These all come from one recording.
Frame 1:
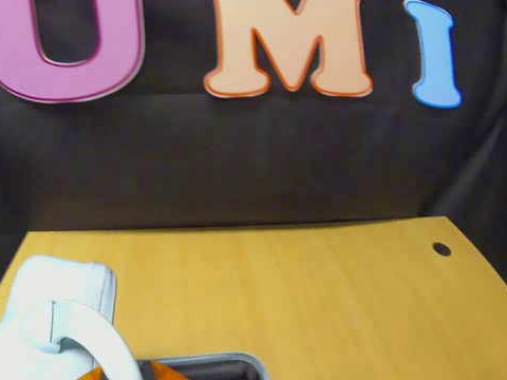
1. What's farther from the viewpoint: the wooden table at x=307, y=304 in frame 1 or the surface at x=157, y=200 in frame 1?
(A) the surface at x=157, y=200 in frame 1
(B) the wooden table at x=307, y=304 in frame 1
A
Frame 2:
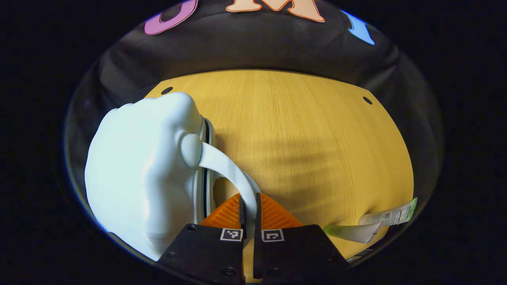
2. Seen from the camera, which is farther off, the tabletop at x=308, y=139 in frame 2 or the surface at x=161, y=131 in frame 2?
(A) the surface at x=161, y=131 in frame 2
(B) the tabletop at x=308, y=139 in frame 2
B
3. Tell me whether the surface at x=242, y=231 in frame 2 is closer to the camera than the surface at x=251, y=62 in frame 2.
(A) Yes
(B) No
A
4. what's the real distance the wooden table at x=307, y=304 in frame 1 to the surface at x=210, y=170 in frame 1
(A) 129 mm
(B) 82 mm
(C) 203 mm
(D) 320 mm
D
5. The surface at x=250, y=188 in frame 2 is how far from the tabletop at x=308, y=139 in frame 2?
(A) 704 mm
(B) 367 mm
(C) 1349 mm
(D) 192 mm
D
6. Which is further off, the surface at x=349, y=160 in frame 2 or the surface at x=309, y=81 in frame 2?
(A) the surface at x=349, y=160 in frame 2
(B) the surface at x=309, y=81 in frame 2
B
